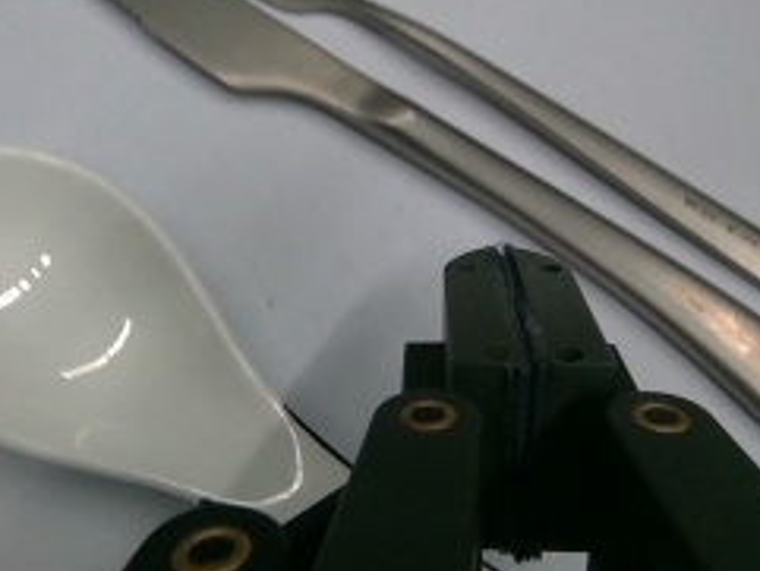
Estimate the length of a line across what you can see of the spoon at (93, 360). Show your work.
Real size ≈ 4.7 cm
Opposite edges: (59, 463), (143, 212)
Size in the image = √((143 - 59)² + (463 - 212)²) = 265 px
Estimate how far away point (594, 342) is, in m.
0.08
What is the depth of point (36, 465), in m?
0.11
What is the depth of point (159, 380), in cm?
12.0
